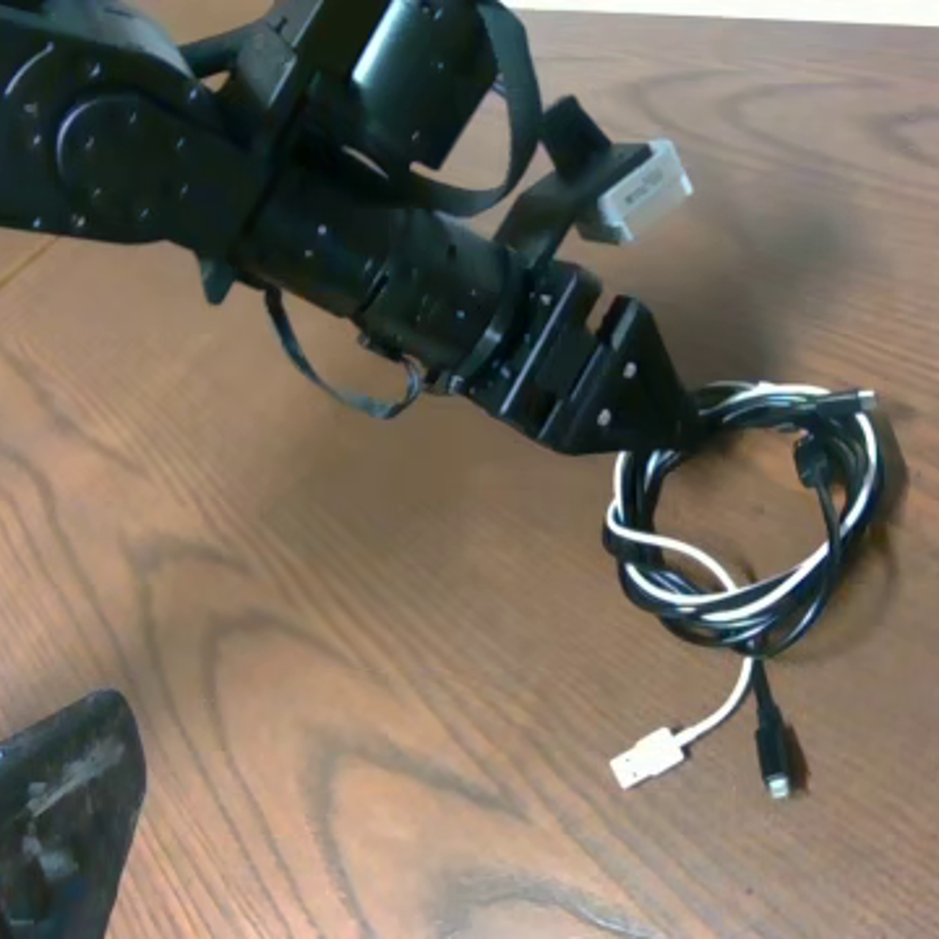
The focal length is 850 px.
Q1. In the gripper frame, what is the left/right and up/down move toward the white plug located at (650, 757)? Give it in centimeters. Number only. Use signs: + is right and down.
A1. [3.9, 16.7]

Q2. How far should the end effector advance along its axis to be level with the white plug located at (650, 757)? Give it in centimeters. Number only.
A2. 17.9

